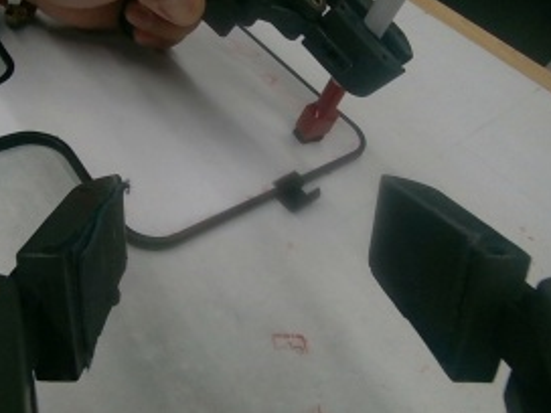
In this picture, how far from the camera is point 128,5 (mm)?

roughly 219 millimeters

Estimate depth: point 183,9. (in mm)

roughly 173 millimeters

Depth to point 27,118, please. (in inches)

roughly 7.7 inches

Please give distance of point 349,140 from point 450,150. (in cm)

roughly 7.6 centimeters

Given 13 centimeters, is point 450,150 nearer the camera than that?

no

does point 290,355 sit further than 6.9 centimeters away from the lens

yes

